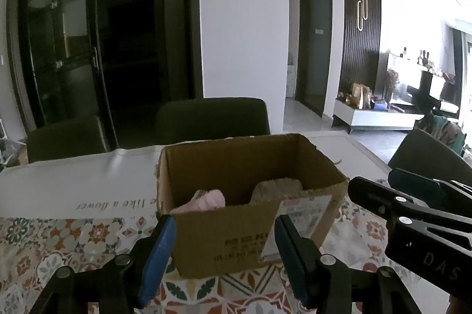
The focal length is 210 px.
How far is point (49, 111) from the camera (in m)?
1.309
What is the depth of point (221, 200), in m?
0.270
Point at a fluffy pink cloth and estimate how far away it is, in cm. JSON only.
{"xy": [212, 200], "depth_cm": 26.3}
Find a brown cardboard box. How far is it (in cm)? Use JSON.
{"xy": [218, 241], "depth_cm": 23.9}
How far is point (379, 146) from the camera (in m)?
2.083
